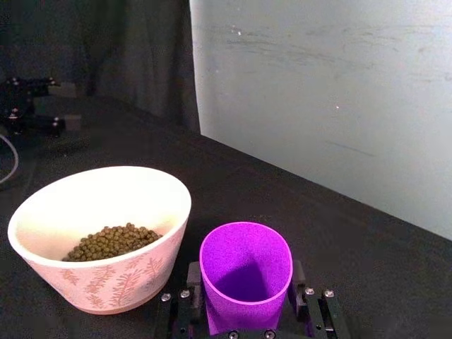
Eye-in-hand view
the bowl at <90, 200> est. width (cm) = 13
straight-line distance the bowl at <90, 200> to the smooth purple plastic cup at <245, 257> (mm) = 175
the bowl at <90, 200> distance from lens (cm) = 27
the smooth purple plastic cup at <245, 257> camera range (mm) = 171
